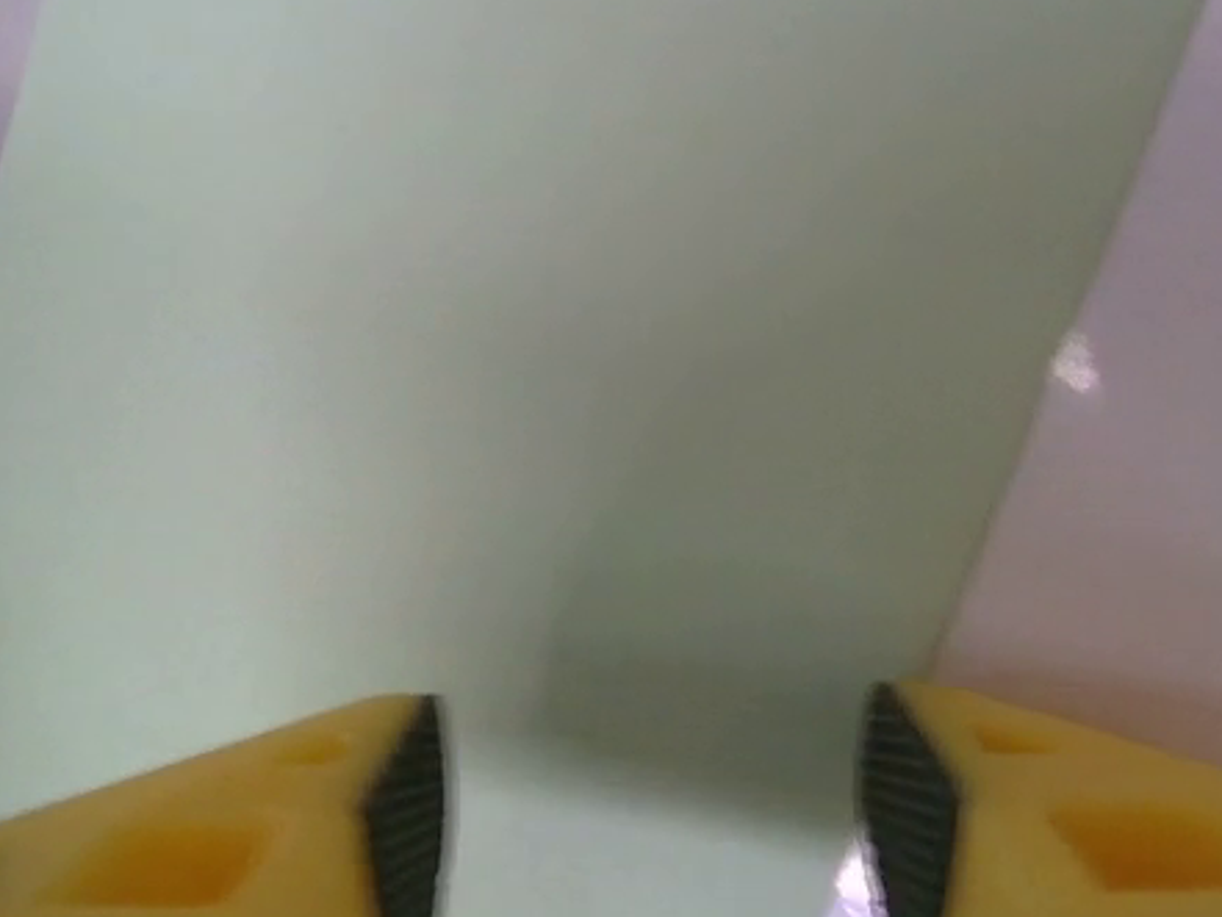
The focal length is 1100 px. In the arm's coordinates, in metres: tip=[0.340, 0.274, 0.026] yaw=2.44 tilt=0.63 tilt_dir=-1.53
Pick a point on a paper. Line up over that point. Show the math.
Paper: at (583, 126)
Going straight down, the gripper lands at: (720, 697)
Gap right in the picture ≈ -0.012 m
Gap up in the picture ≈ 0.056 m
Picture right, in the arm's axes = (cos(yaw), sin(yaw)) = (cos(2.44), sin(2.44)) = (-0.764, 0.645)
Picture up, in the arm's axes = (-sin(yaw), cos(yaw)) = (-0.645, -0.764)
Move = gap right · picture right + gap up · picture up = -0.012 · (-0.764, 0.645) + 0.056 · (-0.645, -0.764) = (-0.027, -0.051) m
Goal = tip + move = (0.340, 0.274) + (-0.027, -0.051) = (0.313, 0.223) m
Length of the move = √((-0.027)² + (-0.051)²) = 0.058 m
Lined up before the move (within 0.02 m)? 0.058 ≥ 0.02, so no
